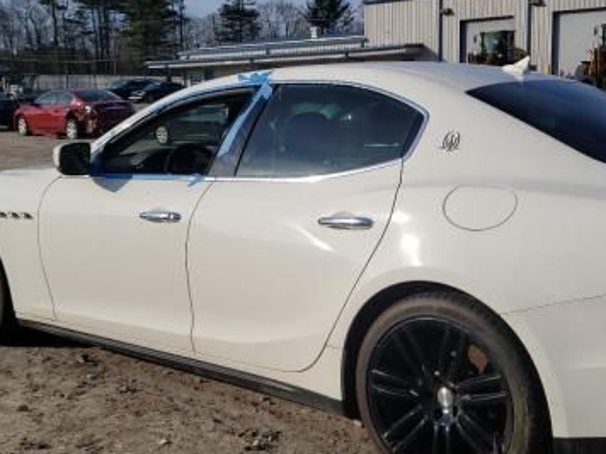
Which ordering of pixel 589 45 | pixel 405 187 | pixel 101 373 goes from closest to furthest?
pixel 405 187 < pixel 101 373 < pixel 589 45

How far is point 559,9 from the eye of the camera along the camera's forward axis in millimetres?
35564

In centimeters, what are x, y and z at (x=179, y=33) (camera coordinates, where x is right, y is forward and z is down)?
(-1121, 8103, -1777)

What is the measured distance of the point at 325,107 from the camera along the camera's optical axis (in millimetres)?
3593

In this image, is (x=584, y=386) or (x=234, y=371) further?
(x=234, y=371)

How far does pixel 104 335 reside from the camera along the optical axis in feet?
14.2

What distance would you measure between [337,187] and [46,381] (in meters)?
2.14

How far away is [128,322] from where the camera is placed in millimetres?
4143

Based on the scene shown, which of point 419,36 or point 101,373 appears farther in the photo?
point 419,36

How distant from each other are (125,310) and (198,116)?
3.25 ft

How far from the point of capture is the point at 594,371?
2.58 meters

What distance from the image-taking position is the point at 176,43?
7965 centimetres

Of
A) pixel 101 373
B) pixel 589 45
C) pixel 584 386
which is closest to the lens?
pixel 584 386

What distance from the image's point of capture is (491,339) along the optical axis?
2771 mm

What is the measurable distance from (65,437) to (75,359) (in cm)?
114

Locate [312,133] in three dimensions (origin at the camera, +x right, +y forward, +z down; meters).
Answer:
(0.04, 3.59, -0.39)

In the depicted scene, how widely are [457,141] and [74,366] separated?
107 inches

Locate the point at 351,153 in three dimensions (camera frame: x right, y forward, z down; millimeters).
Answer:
(195, 3411, -290)

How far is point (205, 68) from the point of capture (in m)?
48.5

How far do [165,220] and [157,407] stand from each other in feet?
3.04

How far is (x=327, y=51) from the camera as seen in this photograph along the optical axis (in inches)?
1627

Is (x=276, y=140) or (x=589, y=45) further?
(x=589, y=45)

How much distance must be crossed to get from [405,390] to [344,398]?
1.05 ft
